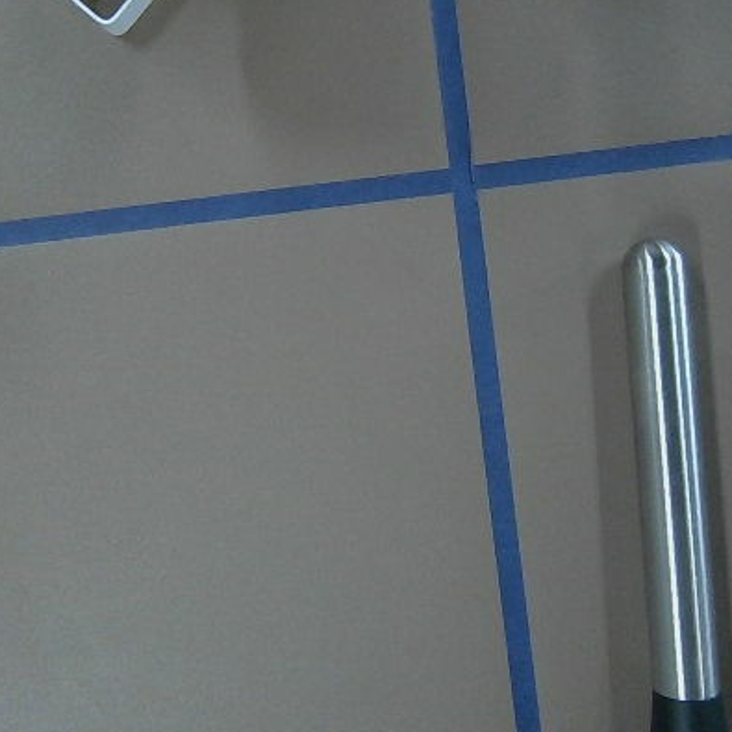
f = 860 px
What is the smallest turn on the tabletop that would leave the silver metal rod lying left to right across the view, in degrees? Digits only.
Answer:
86
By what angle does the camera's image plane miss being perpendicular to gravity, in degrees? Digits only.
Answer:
4
